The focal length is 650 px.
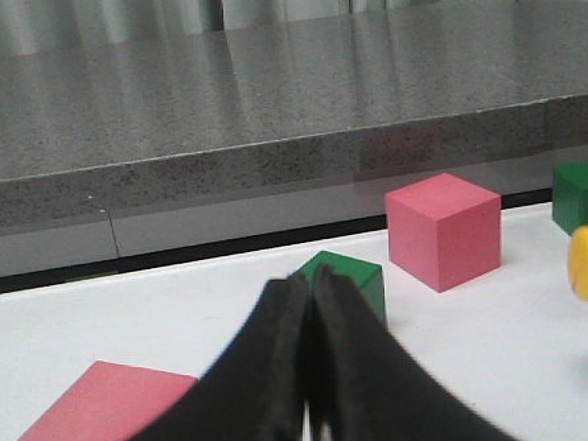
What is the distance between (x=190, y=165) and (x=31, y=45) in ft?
2.281

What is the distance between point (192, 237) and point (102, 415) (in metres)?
0.256

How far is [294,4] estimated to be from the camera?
3.577 feet

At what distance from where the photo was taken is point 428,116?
1.727 feet

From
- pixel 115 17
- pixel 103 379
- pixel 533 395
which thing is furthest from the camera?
pixel 115 17

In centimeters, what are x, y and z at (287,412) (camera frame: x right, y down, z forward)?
(-0.1, 2.2, 7.9)

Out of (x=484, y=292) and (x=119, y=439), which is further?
(x=484, y=292)

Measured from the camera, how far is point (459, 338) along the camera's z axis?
0.426 meters

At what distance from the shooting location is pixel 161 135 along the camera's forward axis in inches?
22.39

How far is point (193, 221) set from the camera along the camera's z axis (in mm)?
551

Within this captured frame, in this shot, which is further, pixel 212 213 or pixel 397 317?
pixel 212 213

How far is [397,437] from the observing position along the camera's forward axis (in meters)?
0.069

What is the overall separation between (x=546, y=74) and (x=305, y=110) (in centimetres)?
22.9

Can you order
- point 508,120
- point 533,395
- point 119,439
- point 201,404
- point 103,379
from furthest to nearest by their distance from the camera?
point 508,120, point 533,395, point 103,379, point 119,439, point 201,404

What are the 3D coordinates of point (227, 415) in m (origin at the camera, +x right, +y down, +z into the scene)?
(-0.007, 0.021, 0.074)

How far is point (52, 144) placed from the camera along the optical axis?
58.2 cm

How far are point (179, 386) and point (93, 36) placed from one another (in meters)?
0.921

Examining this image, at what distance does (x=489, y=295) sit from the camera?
46.2 cm

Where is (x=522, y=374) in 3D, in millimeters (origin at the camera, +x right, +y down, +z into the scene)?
(134, 90, 389)

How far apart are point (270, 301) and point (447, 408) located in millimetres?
41

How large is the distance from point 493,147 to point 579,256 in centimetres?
22.0

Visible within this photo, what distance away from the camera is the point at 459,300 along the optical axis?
46.2 cm

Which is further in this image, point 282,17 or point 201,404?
point 282,17
